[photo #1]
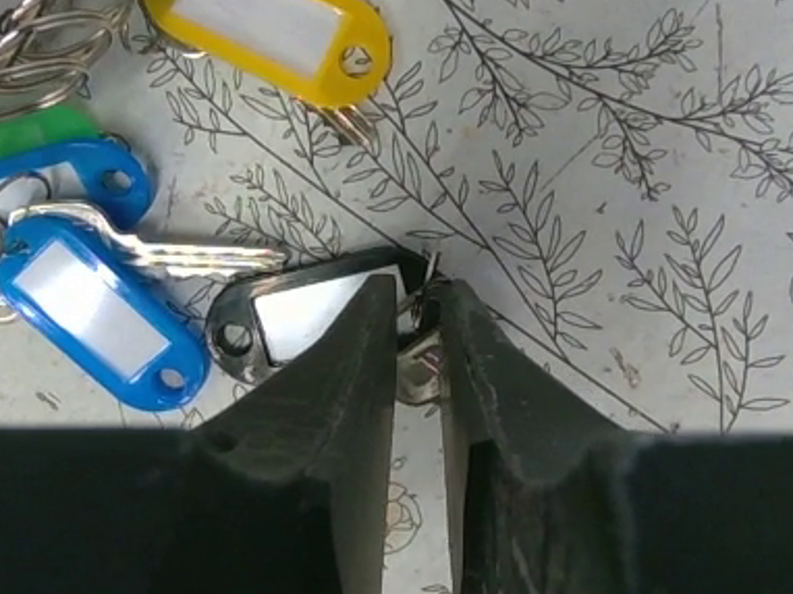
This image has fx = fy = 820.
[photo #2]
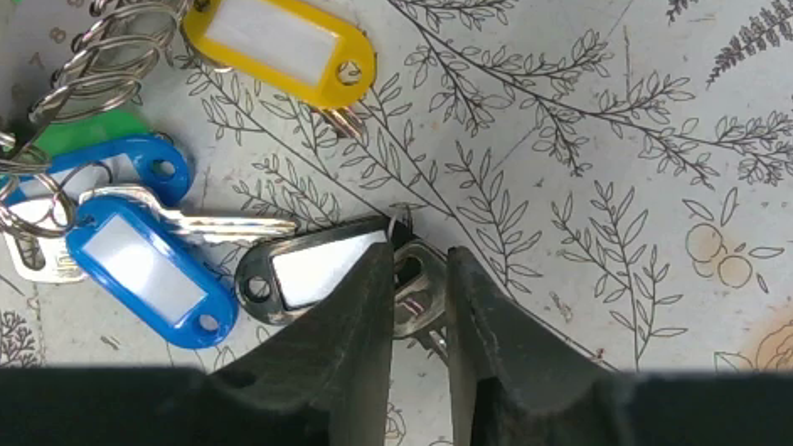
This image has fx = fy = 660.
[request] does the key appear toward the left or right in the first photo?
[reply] left
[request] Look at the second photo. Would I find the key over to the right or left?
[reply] left
